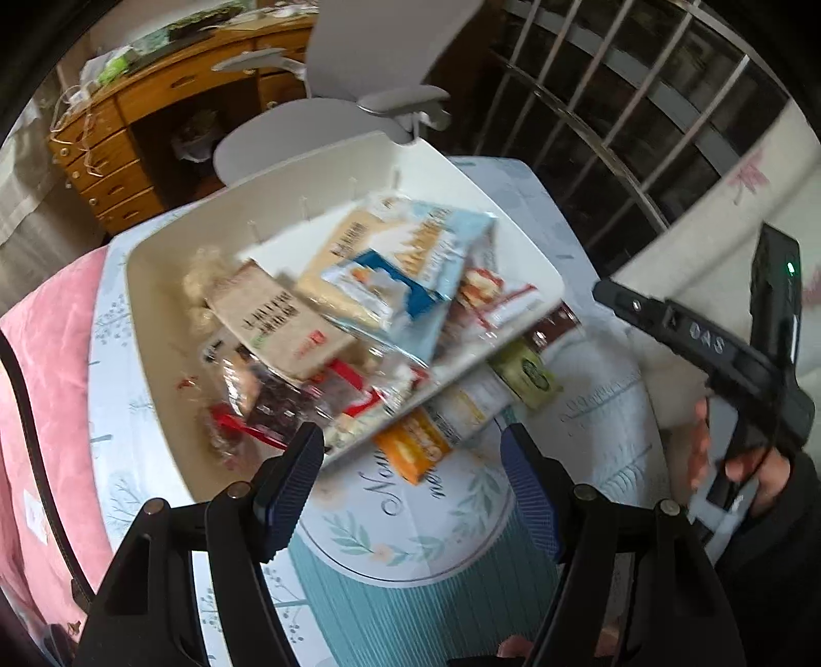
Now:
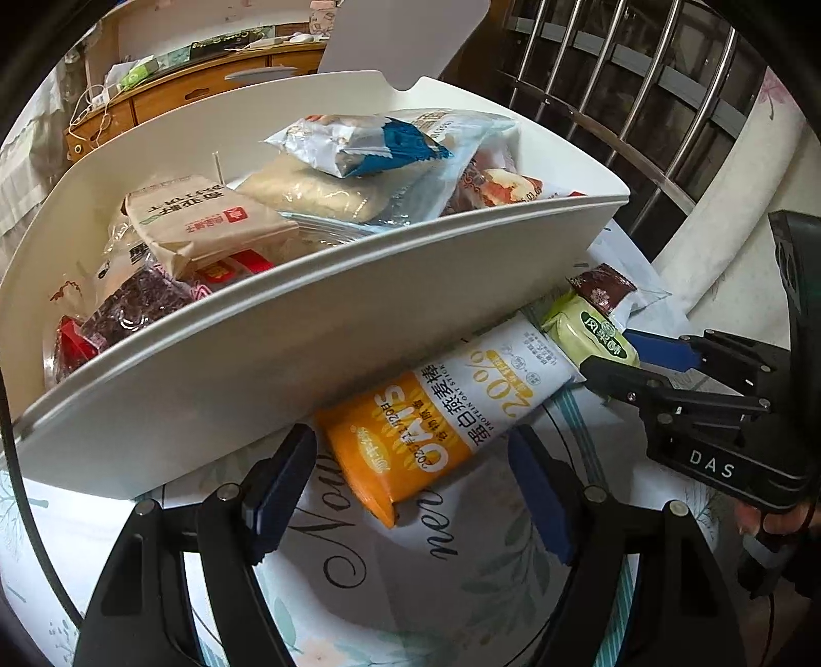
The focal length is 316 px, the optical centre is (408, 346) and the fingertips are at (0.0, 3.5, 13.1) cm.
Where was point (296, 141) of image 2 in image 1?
[346, 286]
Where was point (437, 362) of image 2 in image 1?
[434, 401]
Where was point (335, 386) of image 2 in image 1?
[385, 427]
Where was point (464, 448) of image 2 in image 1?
[447, 447]
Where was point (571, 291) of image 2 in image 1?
[518, 340]
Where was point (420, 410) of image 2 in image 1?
[426, 429]
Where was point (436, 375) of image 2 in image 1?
[433, 409]
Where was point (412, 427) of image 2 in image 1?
[423, 439]
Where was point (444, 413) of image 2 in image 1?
[438, 430]
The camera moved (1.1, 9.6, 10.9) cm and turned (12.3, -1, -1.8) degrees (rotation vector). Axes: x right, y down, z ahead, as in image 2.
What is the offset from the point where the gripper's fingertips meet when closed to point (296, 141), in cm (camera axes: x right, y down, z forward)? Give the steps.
Same point in image 1: (346, 286)
Lens distortion: too large to triangulate
Depth ≈ 11.1 cm
Right of the camera ≈ -4.9 cm
Down from the camera ≈ -9.0 cm
From the fingertips = (right, down, depth) - fingertips = (-4.9, -9.0, 11.1) - (0.0, 3.5, 13.1) = (-4.9, -12.5, -2.0) cm
Between the fingers? no
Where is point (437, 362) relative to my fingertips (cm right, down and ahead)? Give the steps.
Same point in image 1: (434, 401)
Lens distortion: small
Corrected for the turn = (434, 401) rotated by (-12.3, 1, 1.8) degrees = (438, 476)
Disparity in y = 476 - 362 = 114 px
Pixels from centre = 476 - 346 = 130 px
Depth = (focal length × move down - pixels from centre × move ahead) / disparity = (316 × 9.6 - 130 × 10.9) / 114 = (3033.6 - 1417) / 114 = 1616.6 / 114 = 14.2 cm
Right of the camera = (x - centre x) × depth / focal length = (437 - 408) × 14.2 / 316 = 1.3 cm
Down from the camera = (y - centre y) × depth / focal length = (362 - 346) × 14.2 / 316 = 0.7 cm
From the fingertips = (right, down, depth) - fingertips = (1.3, 0.7, 14.2) - (0.0, 3.5, 13.1) = (1.3, -2.8, 1.1) cm
Between the fingers? no
